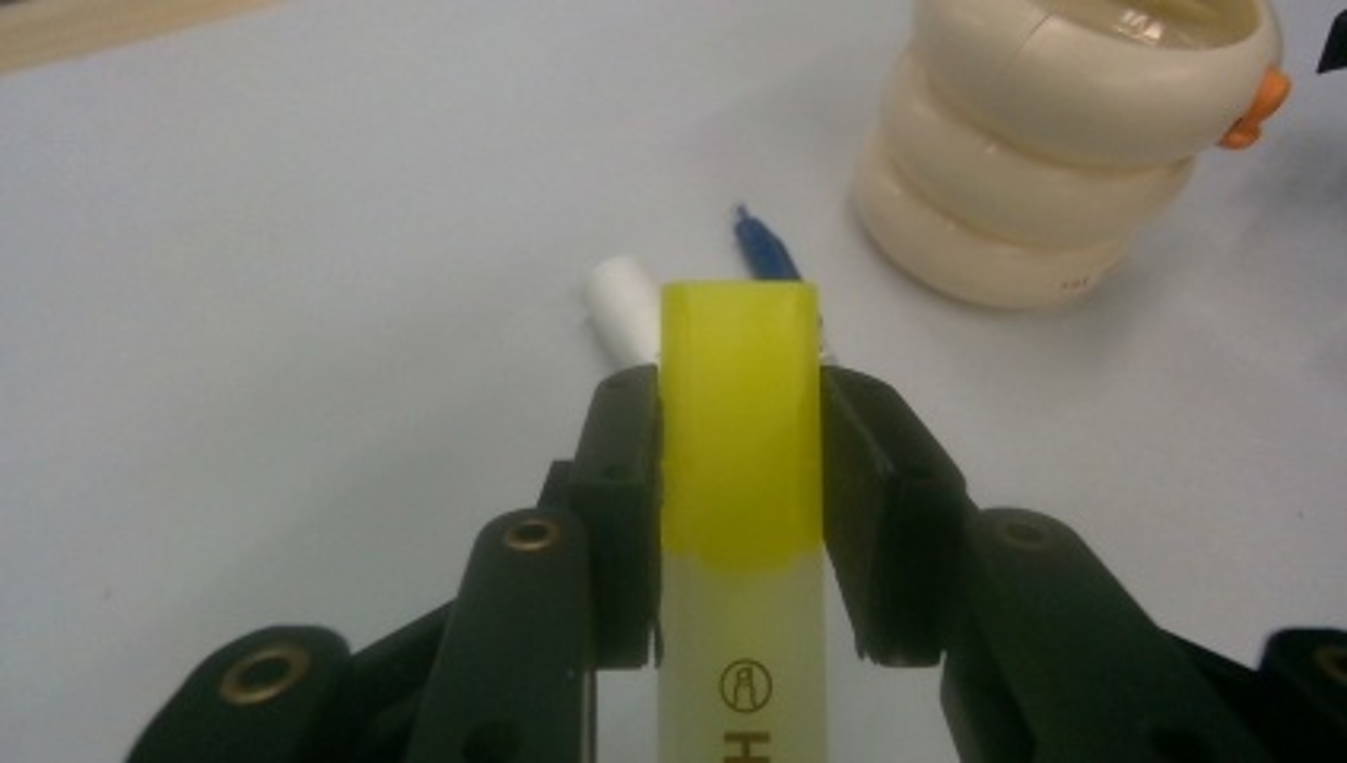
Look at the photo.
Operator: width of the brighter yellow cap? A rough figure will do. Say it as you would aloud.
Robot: Two centimetres
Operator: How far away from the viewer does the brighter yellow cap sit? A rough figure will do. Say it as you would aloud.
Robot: Eight centimetres
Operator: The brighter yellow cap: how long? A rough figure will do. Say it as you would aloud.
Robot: Three centimetres
